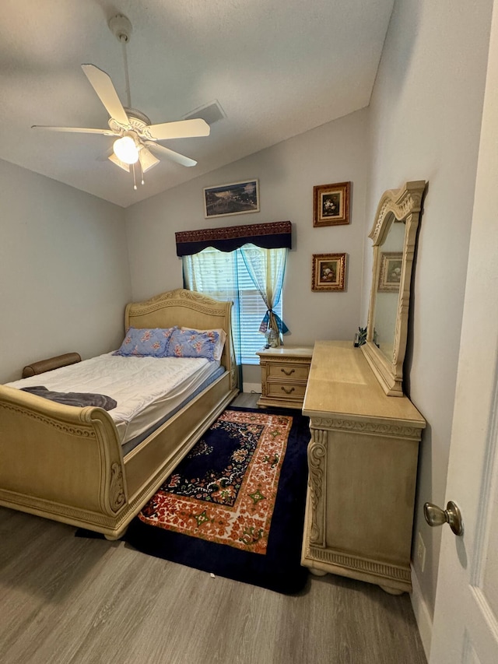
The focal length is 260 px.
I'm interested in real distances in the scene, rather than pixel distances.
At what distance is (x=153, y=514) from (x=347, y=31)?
3338 millimetres

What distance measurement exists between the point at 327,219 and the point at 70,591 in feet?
11.2

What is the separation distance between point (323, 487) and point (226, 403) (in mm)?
1958

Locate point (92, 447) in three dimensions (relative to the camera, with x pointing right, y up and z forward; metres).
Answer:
(-0.85, -0.63, 1.44)

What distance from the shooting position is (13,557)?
4.66 feet

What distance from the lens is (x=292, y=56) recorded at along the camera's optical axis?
1825mm

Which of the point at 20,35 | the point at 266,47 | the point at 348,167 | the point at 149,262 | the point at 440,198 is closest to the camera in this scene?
the point at 440,198

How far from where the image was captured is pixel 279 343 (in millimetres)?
3215

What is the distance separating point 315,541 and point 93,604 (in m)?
1.06

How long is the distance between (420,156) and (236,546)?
2155 mm

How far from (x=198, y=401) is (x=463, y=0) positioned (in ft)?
8.70

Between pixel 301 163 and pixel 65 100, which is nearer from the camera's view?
pixel 65 100

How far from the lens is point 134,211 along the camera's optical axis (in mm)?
3580

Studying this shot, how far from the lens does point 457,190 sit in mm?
878

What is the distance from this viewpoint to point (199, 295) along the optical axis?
3.38m

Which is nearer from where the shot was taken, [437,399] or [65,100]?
[437,399]

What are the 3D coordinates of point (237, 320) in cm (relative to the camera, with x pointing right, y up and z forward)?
(-15, 15, 343)

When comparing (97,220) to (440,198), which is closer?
(440,198)

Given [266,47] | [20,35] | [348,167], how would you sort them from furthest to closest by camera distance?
1. [348,167]
2. [266,47]
3. [20,35]

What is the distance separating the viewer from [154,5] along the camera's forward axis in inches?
54.7

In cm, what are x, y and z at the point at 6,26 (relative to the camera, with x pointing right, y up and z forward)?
(-125, 157, 136)

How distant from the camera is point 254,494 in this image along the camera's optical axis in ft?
5.94

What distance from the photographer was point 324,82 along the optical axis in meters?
2.15
